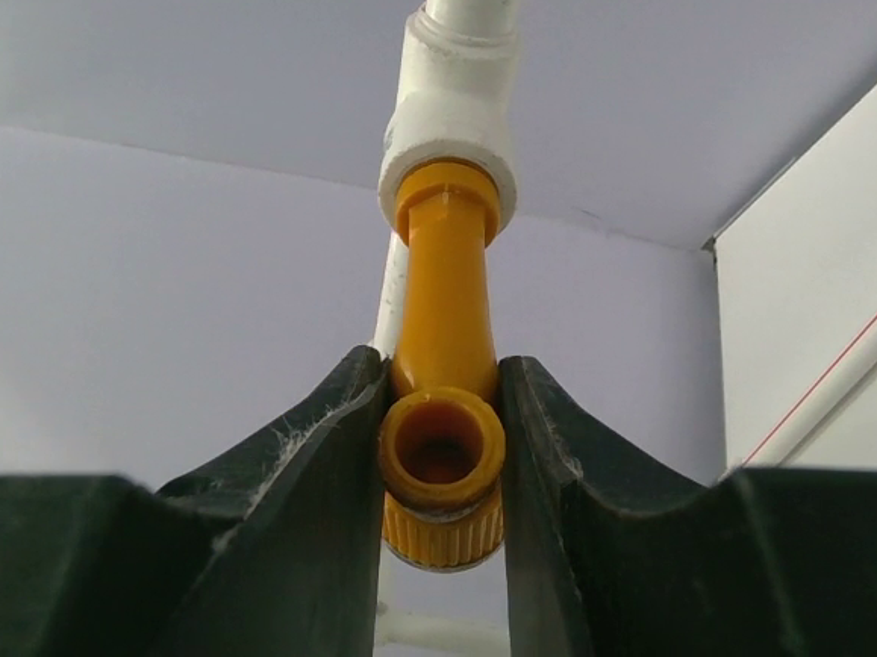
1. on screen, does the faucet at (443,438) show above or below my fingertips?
In the image, the faucet at (443,438) is below the fingertips.
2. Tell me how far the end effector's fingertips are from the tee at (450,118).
The gap is 6.5 cm.
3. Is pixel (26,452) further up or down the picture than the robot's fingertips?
Pixel (26,452) is further down in the picture.
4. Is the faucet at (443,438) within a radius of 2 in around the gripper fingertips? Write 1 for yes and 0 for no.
1
